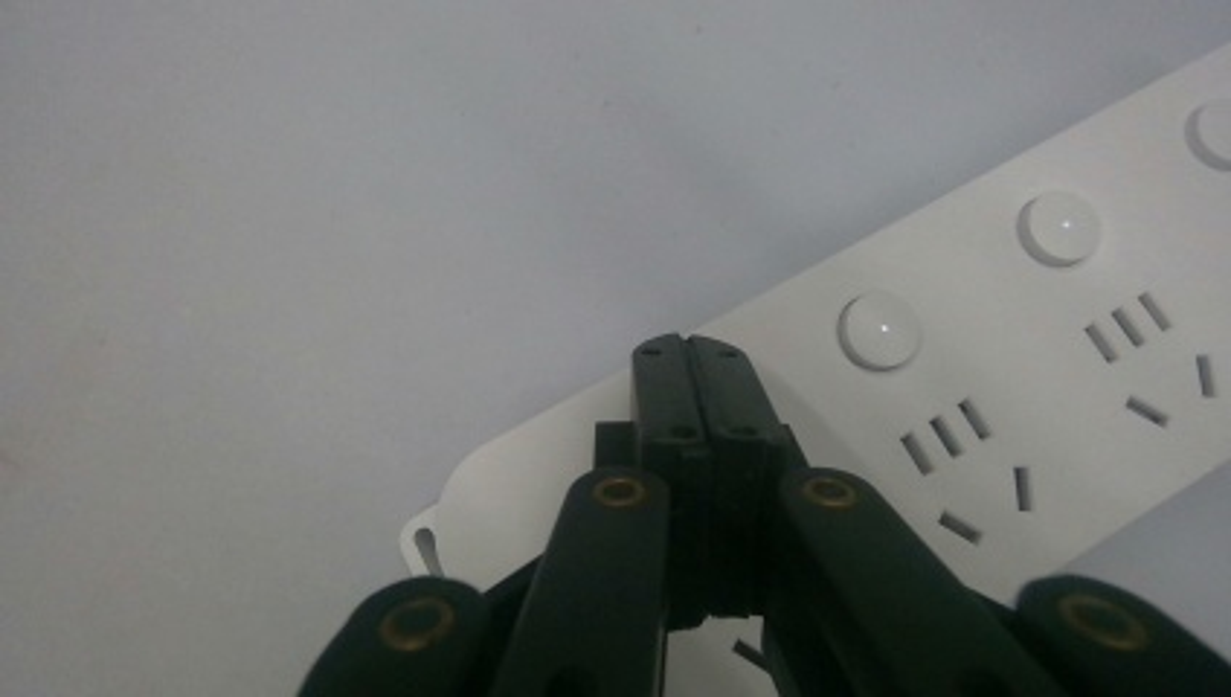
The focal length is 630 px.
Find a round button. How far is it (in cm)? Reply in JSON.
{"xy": [878, 326], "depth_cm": 11.4}
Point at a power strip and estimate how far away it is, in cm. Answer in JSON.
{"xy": [994, 355], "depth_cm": 11.4}
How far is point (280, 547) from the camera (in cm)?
13.3
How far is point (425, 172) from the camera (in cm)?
15.2
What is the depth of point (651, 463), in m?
0.07
